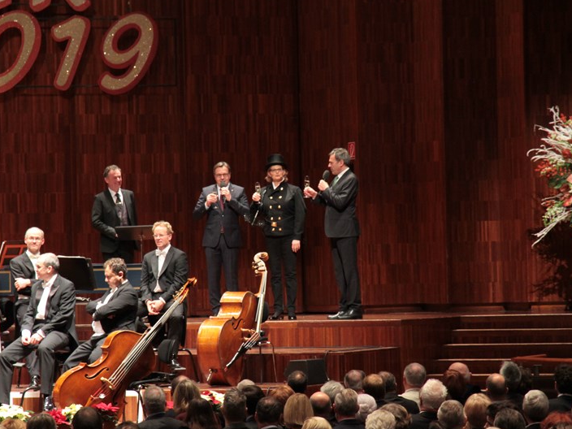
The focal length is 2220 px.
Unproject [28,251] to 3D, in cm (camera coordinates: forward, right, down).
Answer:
(1825, -212, 30)

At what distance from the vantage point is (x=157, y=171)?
898 inches

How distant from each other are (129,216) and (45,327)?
426cm

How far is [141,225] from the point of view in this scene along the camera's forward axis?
70.3 feet

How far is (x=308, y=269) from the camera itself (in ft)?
75.4

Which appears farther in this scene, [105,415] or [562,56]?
[562,56]

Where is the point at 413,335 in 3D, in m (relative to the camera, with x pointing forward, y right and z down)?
(19.30, 1.11, 1.06)

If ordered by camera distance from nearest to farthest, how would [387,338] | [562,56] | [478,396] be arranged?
[478,396] → [387,338] → [562,56]

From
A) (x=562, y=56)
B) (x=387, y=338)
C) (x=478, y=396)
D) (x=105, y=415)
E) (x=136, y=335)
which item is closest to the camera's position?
(x=478, y=396)

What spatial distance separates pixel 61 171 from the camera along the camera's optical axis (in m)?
22.5

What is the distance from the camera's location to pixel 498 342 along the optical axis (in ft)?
65.7

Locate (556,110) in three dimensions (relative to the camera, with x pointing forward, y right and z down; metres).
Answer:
(22.29, 2.73, -1.05)

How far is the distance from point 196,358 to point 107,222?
2610 millimetres

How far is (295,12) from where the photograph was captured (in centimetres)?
2326

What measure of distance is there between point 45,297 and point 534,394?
6719mm

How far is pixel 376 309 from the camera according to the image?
887 inches

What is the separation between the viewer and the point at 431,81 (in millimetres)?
22326

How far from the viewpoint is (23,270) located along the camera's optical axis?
59.1ft

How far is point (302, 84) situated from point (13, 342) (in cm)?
737

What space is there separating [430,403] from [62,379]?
13.8 feet

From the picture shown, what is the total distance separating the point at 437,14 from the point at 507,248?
8.13 feet

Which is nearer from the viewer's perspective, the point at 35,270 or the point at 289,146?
the point at 35,270

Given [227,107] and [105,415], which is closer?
[105,415]
